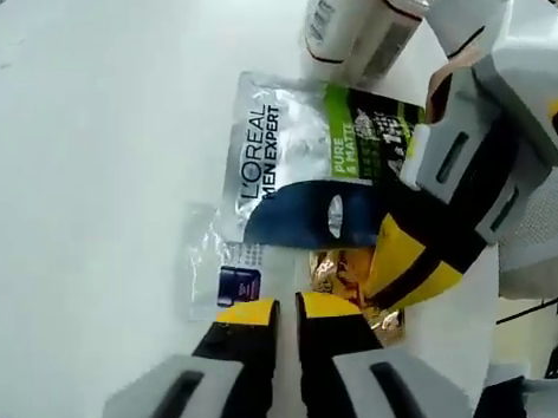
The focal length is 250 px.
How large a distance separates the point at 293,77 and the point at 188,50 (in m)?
0.091

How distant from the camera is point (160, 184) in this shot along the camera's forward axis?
0.135 meters

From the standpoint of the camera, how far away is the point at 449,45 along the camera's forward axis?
0.776ft

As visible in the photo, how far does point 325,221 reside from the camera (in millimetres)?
142

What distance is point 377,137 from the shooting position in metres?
0.162

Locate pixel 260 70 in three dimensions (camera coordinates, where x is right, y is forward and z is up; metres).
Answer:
(-0.014, 0.167, 0.104)

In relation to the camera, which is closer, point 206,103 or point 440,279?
point 440,279

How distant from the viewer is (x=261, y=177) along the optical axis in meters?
0.143

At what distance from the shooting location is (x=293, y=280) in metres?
0.133

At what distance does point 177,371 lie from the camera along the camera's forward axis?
0.051m

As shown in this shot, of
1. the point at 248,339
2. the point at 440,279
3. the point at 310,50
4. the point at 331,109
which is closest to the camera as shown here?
the point at 248,339

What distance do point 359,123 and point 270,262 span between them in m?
0.112

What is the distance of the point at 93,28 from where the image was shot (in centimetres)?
15.8

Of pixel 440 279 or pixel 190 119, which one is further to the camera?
pixel 190 119

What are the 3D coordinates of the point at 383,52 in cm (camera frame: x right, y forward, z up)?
(7.2, 13.4, 10.4)

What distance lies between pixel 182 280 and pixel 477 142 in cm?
16.4

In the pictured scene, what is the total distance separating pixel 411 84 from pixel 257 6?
0.177 m

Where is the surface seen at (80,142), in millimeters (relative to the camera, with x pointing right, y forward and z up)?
(-141, 131, 42)

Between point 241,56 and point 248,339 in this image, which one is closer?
point 248,339

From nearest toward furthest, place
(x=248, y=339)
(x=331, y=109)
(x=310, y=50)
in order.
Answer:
(x=248, y=339) → (x=310, y=50) → (x=331, y=109)

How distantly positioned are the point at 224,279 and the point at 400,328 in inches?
4.50

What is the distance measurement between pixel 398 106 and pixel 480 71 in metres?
0.111

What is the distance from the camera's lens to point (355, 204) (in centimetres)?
14.7
